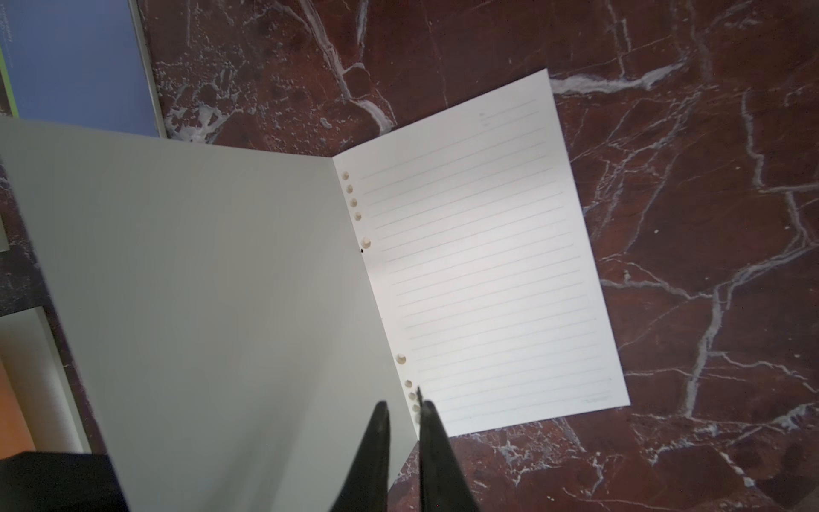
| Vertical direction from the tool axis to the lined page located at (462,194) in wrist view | up |
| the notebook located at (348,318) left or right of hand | left |
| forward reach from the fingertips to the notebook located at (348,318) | 8 cm |
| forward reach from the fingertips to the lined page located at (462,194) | 13 cm |
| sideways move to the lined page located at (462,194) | right: 4 cm |
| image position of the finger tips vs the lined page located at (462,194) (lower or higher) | lower |
